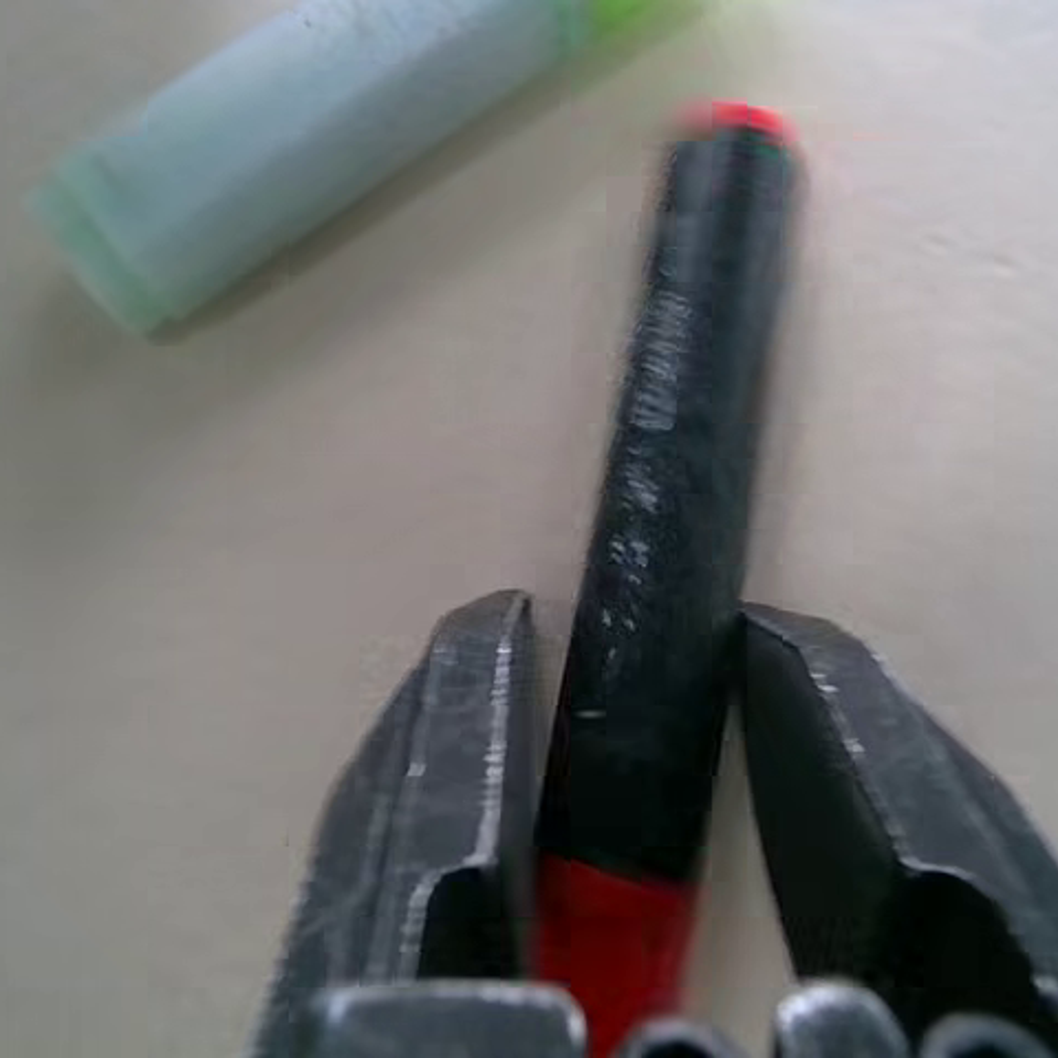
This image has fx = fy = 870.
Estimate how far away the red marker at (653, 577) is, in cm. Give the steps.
Real span: about 1.7 cm
Edges: (588, 567), (740, 591)
Span in the image = sqrt((740 - 588)^2 + (591 - 567)^2) = 154 px
Depth = focal length * real span / span in the image = 870 * 1.7 / 154 = 9.6 cm
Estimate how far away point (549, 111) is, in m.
0.119
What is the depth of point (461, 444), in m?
0.110
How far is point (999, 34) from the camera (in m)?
0.117
